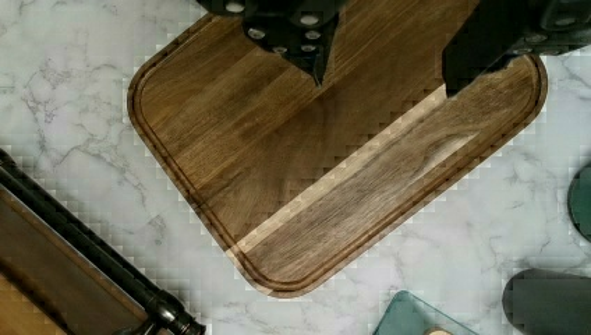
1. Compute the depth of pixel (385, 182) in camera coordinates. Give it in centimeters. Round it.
46 cm
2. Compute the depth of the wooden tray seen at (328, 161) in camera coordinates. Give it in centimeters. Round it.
46 cm
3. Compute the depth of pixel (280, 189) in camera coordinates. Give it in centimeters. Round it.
47 cm
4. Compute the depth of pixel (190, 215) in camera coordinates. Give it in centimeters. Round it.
48 cm
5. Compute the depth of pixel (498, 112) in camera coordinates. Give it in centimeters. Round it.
46 cm
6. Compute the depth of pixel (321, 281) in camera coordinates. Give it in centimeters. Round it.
46 cm
